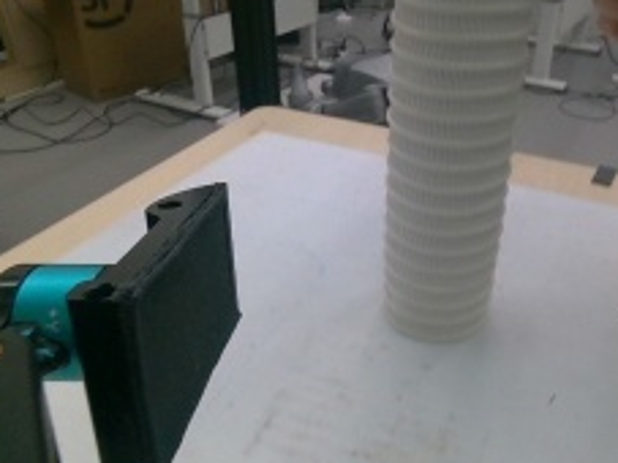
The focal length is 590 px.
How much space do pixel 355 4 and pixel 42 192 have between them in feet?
8.516

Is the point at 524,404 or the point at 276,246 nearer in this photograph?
the point at 524,404

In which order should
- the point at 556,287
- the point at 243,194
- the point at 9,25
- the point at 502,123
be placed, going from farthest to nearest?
the point at 9,25 > the point at 243,194 > the point at 556,287 > the point at 502,123

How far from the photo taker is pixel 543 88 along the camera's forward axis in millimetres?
2642

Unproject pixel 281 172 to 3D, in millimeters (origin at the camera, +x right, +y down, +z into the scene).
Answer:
(-26, -61, 624)

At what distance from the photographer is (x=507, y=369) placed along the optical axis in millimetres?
374

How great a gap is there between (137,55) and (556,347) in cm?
252.8

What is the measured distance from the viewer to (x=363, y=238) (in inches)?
20.10

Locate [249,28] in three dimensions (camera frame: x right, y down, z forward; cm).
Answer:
(-13.9, -48.6, 142.9)

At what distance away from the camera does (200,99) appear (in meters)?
2.394

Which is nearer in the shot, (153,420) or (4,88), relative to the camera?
(153,420)

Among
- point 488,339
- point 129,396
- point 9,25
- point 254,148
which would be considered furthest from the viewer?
point 9,25

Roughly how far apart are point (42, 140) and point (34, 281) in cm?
241.7

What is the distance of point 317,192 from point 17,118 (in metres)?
2.231

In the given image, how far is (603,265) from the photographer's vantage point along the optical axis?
46.0 cm

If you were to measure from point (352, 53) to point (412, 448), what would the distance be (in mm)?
2793

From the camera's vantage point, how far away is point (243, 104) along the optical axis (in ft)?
5.061

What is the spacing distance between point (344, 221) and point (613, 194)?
288mm

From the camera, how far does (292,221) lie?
0.539 metres

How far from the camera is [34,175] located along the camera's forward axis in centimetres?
203.3

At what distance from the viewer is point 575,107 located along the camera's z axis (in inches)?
96.15

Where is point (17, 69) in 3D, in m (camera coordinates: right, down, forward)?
(-1.220, -0.689, 2.648)
